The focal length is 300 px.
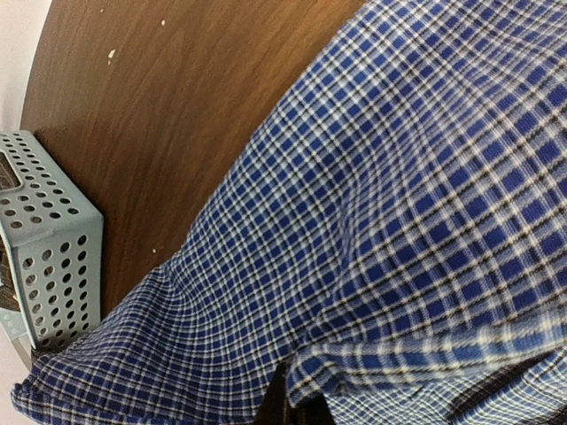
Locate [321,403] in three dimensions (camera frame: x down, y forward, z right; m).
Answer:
(0.047, 0.067, 0.008)

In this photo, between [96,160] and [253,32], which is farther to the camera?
[96,160]

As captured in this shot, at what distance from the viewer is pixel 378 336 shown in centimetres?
9.1

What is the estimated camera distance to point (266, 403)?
6.7 cm

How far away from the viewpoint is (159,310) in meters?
0.158

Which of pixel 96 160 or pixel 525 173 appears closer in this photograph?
pixel 525 173

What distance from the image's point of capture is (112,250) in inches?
8.11

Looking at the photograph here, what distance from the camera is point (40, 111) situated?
22.2 cm

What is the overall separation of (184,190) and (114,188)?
0.071 meters

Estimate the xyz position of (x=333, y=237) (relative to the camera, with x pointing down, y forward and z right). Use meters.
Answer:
(0.006, 0.120, 0.017)

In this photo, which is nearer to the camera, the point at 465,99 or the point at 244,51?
the point at 465,99

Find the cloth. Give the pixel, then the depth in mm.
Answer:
[390,221], 90 mm

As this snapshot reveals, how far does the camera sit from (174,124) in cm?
15.1

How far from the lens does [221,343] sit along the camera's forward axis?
0.481 feet

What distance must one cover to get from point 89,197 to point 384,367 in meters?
0.237

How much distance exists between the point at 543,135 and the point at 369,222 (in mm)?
63

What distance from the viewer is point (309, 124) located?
0.117 metres
